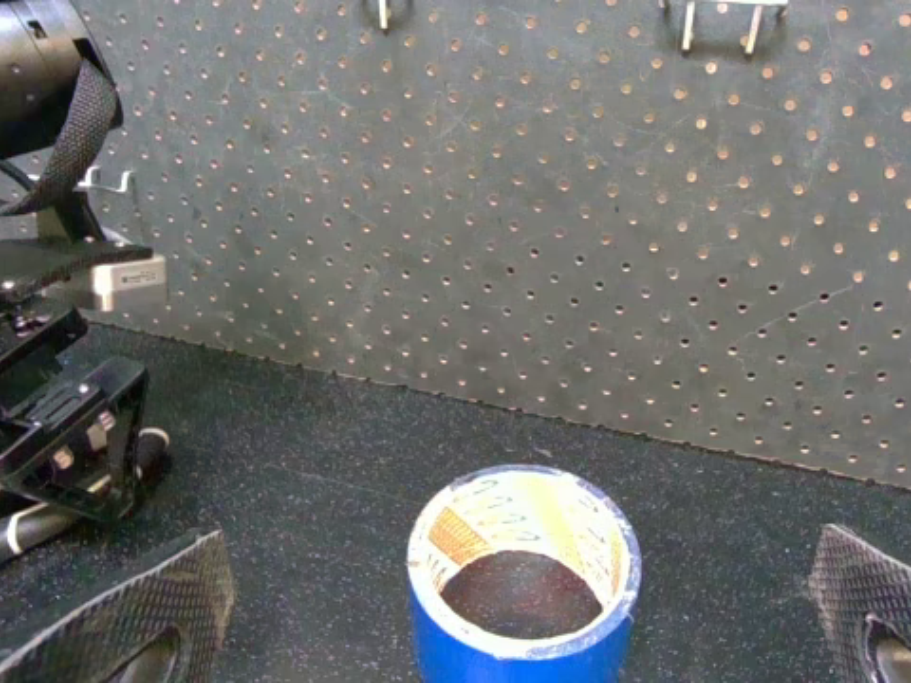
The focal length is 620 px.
Prompt: If the arm must approach the pliers at pixel (2, 524) from the side without crossing over the tape roll at pixel (524, 509) in the image, should it come from the left or right?
A) left
B) right
Response: A)

Prompt: To bring the pliers at pixel (2, 524) toward the tape roll at pixel (524, 509), should the gripper drag it rightward in the image?
A) yes
B) no
Response: A)

